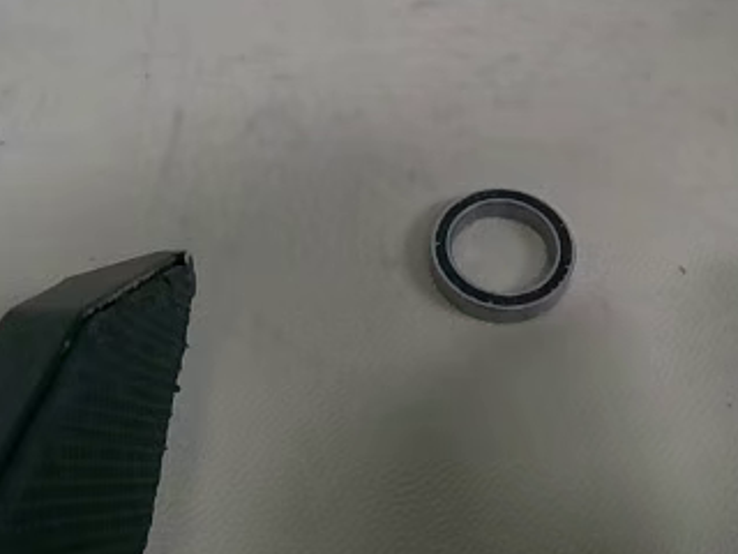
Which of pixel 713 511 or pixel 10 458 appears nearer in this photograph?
pixel 10 458

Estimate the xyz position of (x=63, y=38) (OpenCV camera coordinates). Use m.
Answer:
(-0.053, -0.042, 0.160)

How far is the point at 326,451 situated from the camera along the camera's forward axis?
0.12 meters

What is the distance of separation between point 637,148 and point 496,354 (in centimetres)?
4.4

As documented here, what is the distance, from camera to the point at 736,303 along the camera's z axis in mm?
128

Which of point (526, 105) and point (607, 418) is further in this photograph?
point (526, 105)

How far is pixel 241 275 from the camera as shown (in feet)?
0.44

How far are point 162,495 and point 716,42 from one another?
11.7cm

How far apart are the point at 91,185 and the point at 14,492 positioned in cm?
8.7

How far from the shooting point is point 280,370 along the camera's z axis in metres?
0.13

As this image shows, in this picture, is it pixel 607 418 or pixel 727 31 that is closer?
pixel 607 418

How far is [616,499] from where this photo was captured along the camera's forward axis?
115 millimetres

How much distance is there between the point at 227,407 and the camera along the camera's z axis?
12.3 centimetres

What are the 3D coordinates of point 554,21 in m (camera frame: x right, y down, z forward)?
(0.033, -0.046, 0.159)

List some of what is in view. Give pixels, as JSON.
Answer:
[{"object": "small metal ring", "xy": [503, 257]}]

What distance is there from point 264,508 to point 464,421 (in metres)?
0.03

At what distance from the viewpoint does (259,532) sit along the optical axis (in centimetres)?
11.5

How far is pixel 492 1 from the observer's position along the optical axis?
162 millimetres
